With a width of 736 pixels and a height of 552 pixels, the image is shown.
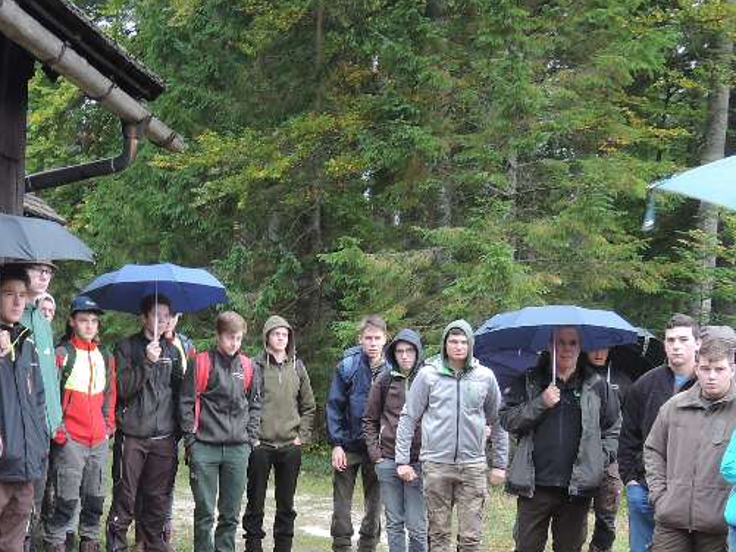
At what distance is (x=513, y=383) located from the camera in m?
7.80

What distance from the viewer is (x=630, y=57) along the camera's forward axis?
1544cm

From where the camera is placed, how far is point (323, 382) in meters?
16.8

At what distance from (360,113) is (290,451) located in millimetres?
8165

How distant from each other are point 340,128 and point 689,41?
6.20 m

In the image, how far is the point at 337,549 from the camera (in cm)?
913

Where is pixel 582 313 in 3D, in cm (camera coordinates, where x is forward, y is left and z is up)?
(750, -140, -27)

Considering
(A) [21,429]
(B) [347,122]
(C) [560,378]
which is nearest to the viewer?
(A) [21,429]

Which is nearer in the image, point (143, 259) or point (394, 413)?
point (394, 413)

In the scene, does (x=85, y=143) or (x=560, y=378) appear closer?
(x=560, y=378)

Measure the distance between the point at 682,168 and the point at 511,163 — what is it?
11.1ft

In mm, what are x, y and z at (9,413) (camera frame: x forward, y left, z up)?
(5696, 1945, -737)

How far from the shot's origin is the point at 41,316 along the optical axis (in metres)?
6.50

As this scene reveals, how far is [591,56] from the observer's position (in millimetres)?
15474

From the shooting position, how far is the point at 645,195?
15855mm

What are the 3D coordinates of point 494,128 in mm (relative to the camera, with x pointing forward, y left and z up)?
(14931, -1597, 1884)

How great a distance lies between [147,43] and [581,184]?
717 centimetres

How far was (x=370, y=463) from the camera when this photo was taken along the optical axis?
924cm

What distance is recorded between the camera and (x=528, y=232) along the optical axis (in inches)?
571

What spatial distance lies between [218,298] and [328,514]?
15.2 ft

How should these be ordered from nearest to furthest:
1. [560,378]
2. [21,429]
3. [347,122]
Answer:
[21,429]
[560,378]
[347,122]

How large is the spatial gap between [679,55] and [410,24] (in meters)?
5.24

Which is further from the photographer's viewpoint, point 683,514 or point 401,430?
point 401,430
